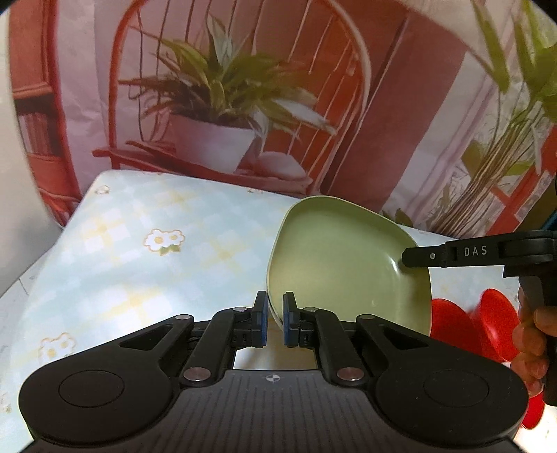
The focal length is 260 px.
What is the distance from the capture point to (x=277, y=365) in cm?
21.3

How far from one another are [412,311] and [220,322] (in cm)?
18.1

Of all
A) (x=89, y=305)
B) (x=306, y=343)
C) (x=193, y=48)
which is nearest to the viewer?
(x=306, y=343)

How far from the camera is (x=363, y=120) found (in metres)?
0.352

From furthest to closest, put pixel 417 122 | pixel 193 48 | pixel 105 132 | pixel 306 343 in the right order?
pixel 105 132 > pixel 417 122 > pixel 193 48 > pixel 306 343

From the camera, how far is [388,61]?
277 mm

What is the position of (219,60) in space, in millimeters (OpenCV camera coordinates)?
(-77, -246, 300)

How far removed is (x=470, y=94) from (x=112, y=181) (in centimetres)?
56.9

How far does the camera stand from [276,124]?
0.370 m

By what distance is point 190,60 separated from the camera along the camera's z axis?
11.78 inches

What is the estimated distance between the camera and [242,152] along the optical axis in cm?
40.6

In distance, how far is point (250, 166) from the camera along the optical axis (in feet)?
1.393

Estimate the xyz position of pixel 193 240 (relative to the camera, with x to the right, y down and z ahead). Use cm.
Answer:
(-9.1, 0.5, 28.8)

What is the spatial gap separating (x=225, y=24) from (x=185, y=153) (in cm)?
22.7

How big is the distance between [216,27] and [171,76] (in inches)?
4.03

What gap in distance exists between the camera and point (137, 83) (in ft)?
1.059

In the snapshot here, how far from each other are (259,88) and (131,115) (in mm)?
228

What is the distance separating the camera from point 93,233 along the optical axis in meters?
0.258

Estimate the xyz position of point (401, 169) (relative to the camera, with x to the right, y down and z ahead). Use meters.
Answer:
(0.223, -0.116, 0.406)

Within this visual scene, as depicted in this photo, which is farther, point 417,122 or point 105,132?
point 105,132

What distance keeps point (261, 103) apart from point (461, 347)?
42.0 centimetres

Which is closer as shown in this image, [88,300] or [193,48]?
[88,300]

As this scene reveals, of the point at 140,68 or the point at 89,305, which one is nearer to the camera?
the point at 89,305
